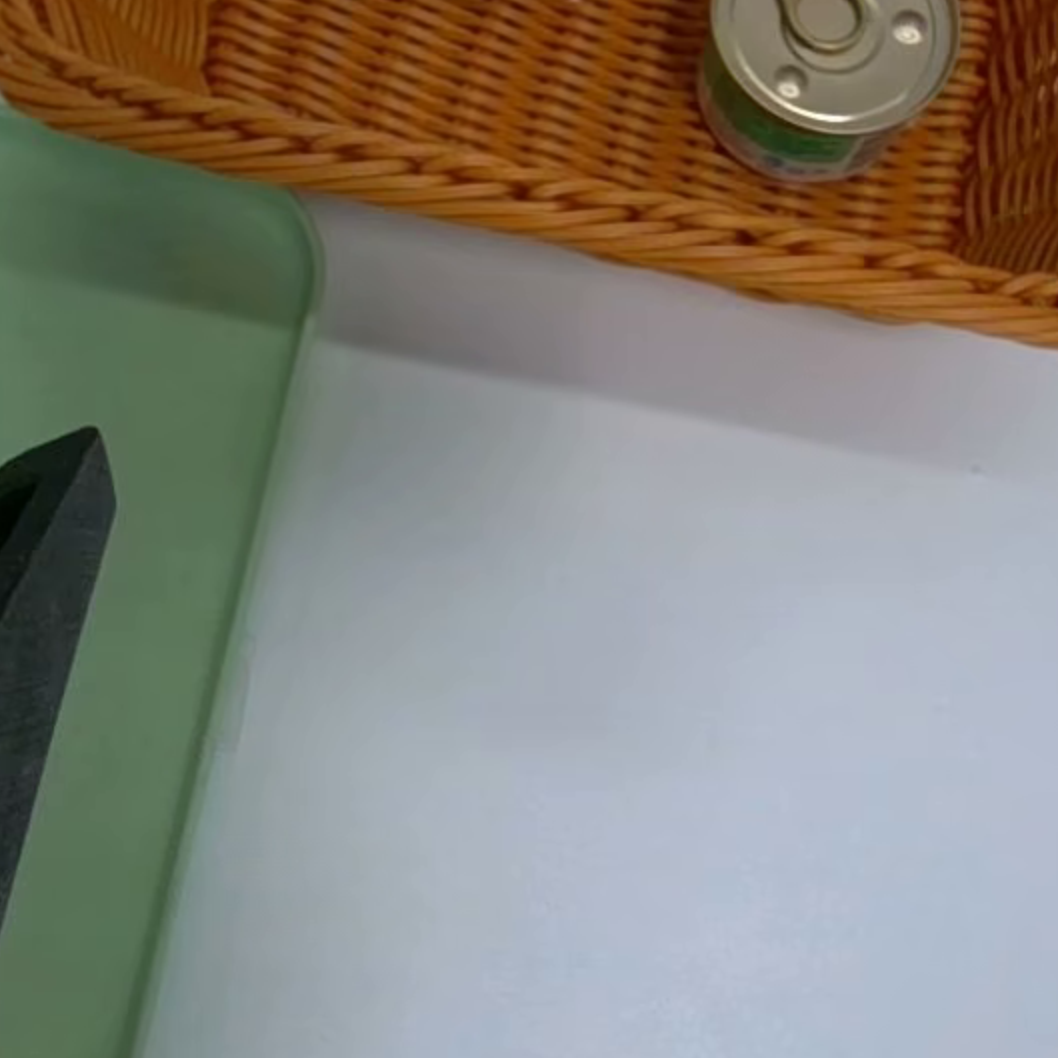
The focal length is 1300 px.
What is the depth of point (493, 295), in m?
0.372
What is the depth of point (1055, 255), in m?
0.329
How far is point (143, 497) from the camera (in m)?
0.350
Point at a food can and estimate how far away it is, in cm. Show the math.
Location: (831, 51)
Endpoints: (711, 27), (952, 63)
Apparent size = √((952 − 711)² + (63 − 27)²) = 244 px
Physical size ≈ 6.4 cm
Depth = focal length × physical size ÷ apparent size = 1300 × 6.4 ÷ 244 = 34.1 cm
